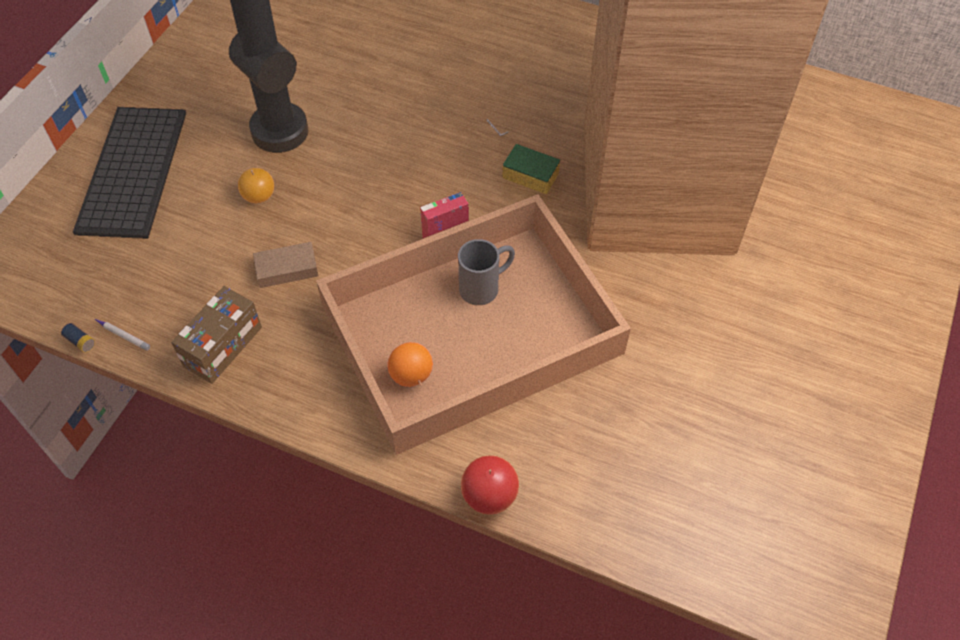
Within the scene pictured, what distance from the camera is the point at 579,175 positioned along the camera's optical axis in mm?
1784

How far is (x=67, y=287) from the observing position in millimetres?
1649

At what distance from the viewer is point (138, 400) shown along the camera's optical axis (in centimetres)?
235.2

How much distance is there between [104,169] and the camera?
5.817 ft

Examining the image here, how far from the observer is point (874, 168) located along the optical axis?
1.79 metres

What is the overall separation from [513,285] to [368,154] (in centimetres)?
39.5

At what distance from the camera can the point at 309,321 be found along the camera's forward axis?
1.61 m

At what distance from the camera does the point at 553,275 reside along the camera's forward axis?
165.9cm

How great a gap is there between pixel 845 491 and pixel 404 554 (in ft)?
3.35

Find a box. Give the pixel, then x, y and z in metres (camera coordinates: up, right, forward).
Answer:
[285, 264], at (0.092, -0.324, 1.641)

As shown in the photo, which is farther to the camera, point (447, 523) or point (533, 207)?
point (447, 523)

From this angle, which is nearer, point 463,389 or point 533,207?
point 463,389

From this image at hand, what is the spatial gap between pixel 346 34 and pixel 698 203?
2.756ft

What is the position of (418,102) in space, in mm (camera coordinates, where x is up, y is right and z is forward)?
(416, -118, 1885)

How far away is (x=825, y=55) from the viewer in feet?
6.26

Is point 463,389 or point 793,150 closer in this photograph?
point 463,389

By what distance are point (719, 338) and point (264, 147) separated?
87.9 centimetres

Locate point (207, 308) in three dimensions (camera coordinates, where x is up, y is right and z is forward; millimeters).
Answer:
(18, -424, 1534)

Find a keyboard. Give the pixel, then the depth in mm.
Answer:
[130,173], 1764 mm
